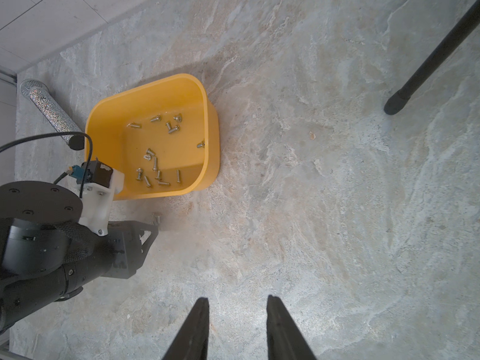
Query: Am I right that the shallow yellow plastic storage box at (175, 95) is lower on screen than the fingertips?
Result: No.
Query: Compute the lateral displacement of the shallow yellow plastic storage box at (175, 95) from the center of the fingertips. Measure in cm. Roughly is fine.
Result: To line the gripper up with the shallow yellow plastic storage box at (175, 95), it needs to move 11 cm to the left.
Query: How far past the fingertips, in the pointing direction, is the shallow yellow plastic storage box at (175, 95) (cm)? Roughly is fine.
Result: Projected onto the approach axis, the distance from the fingertips to the shallow yellow plastic storage box at (175, 95) comes to 30 cm.
